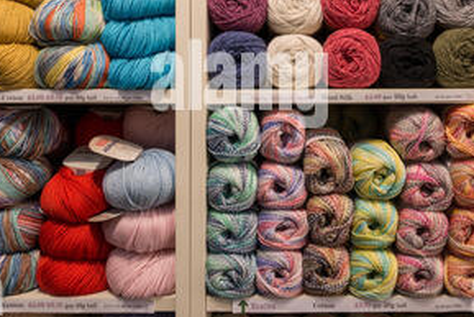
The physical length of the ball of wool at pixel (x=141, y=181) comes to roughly 0.10 meters.
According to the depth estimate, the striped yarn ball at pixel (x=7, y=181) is 0.72 meters from the camera.
